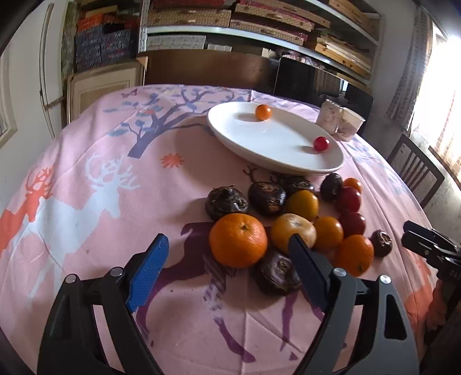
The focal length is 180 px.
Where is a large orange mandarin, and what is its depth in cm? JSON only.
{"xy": [237, 238], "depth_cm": 12.4}
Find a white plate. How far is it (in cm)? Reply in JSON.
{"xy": [279, 143], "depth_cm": 30.2}
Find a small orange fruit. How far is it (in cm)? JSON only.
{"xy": [263, 111], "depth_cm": 34.9}
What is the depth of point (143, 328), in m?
0.091
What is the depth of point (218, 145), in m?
0.274
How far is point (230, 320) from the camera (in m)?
0.109
